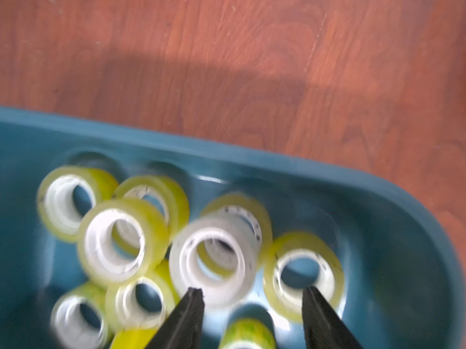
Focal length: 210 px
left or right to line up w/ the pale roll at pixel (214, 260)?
Left.
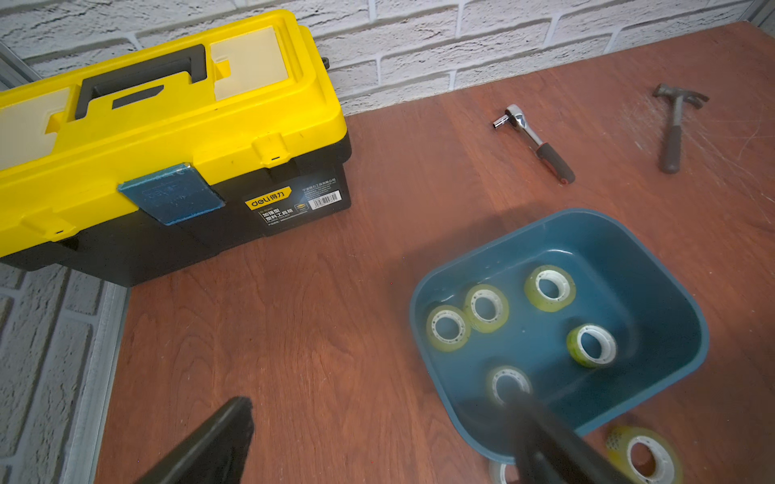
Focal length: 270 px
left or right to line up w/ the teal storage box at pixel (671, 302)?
Right.
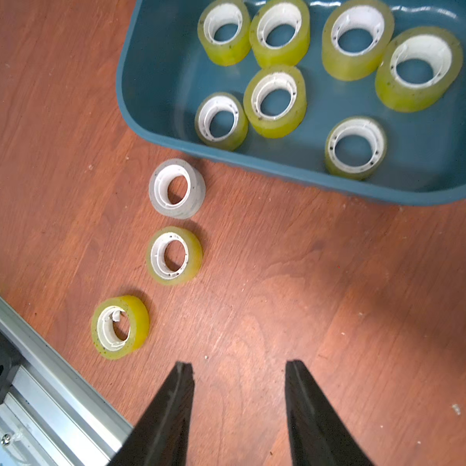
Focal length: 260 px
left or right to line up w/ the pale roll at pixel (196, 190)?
Left.
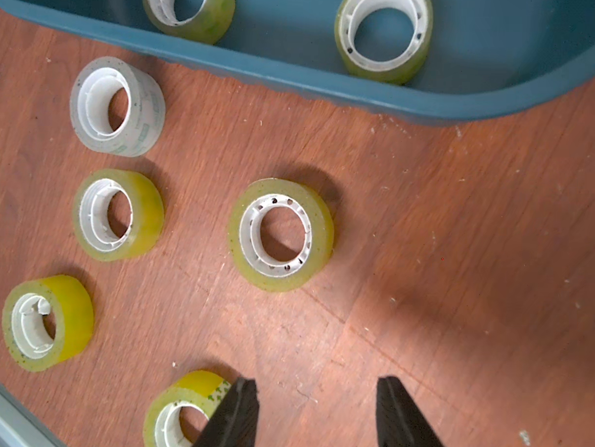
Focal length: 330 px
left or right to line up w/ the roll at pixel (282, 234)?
Left.
